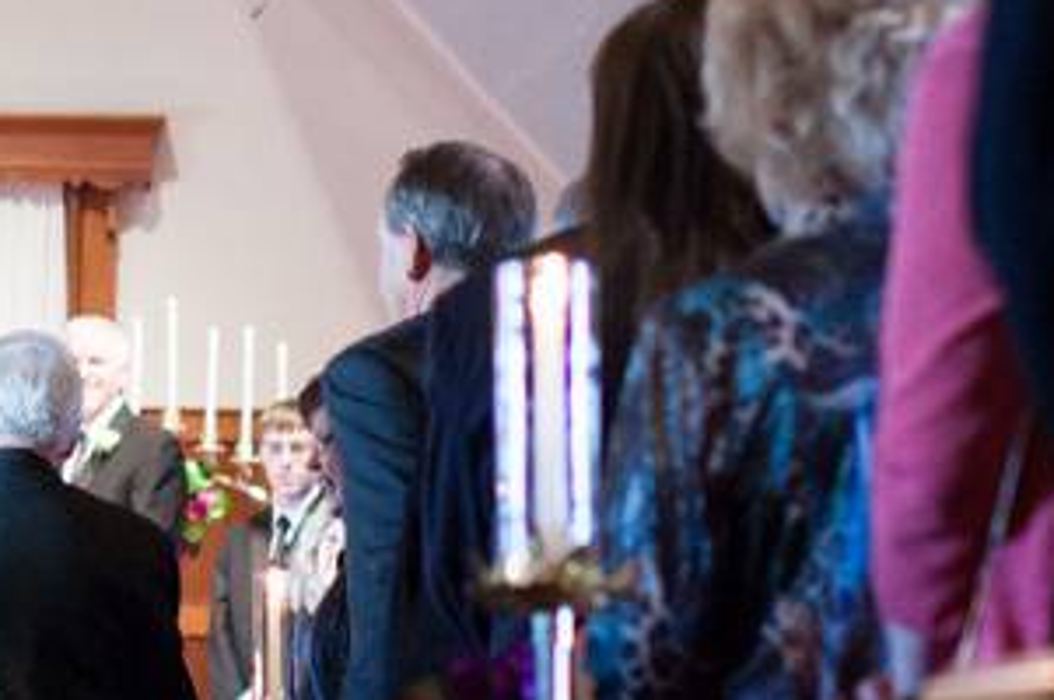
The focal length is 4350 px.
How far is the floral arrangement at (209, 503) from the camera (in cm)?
1092.2
